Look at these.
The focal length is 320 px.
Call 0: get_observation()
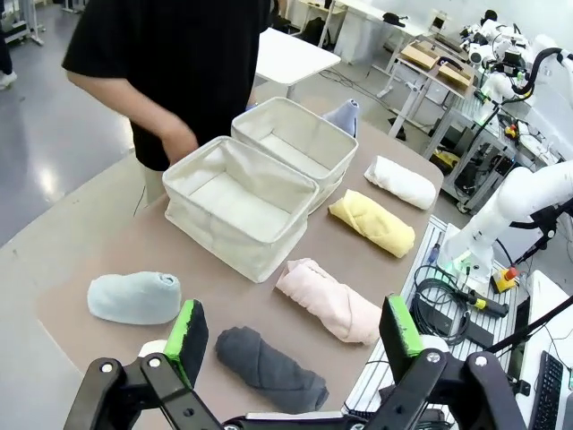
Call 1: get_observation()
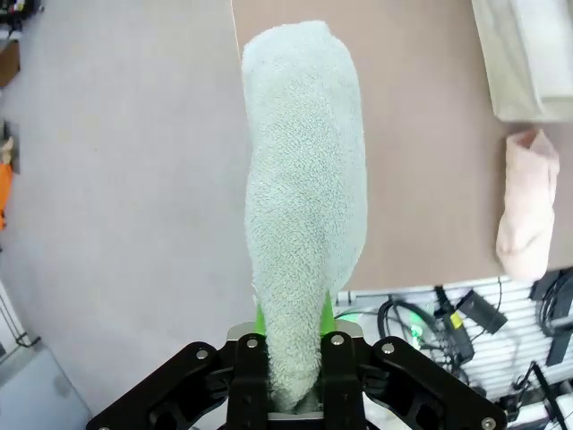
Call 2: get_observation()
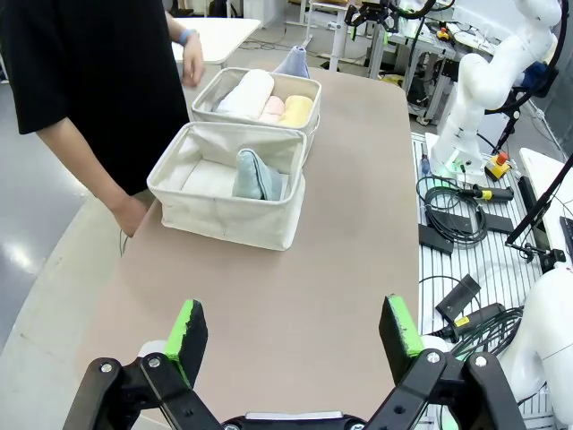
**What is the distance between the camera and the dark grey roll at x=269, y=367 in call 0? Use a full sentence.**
The dark grey roll at x=269, y=367 in call 0 is at a depth of 49.1 cm.

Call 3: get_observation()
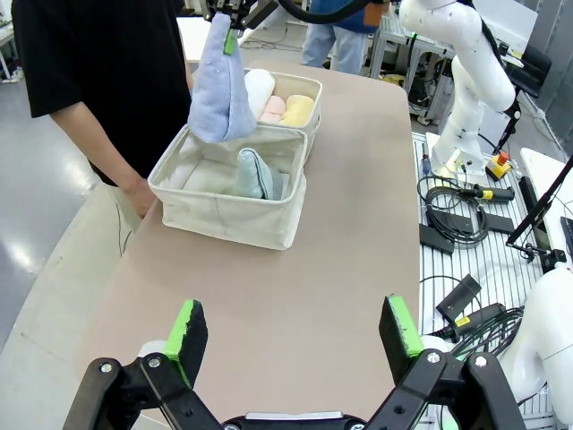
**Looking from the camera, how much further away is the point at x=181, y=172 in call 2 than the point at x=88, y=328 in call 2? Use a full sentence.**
Behind the point at x=88, y=328 in call 2, at a greater camera distance, sits the point at x=181, y=172 in call 2, by 22.2 cm.

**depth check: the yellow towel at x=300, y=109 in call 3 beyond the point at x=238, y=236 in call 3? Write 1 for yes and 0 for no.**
1

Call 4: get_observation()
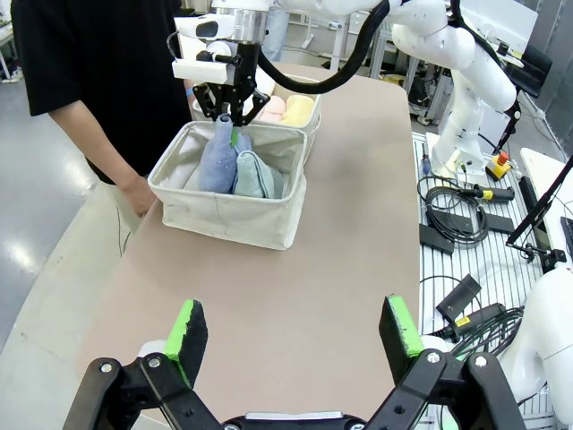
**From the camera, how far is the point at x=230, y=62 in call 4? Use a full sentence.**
In camera coordinates, the point at x=230, y=62 in call 4 has a depth of 38.4 cm.

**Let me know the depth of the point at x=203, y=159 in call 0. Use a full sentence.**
The range from the camera to the point at x=203, y=159 in call 0 is 75.1 cm.

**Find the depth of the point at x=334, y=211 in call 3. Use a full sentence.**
Looking through the camera, the point at x=334, y=211 in call 3 is about 70.6 cm away.

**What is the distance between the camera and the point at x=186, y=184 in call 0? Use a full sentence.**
Measured from the camera, the point at x=186, y=184 in call 0 is 74.6 cm away.

